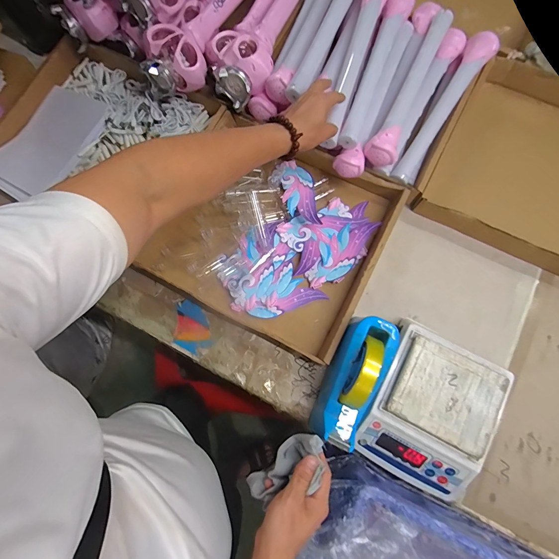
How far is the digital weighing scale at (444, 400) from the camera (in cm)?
49.0
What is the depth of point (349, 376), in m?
0.455
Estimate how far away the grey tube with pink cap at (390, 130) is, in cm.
56.4
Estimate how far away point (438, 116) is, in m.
0.542
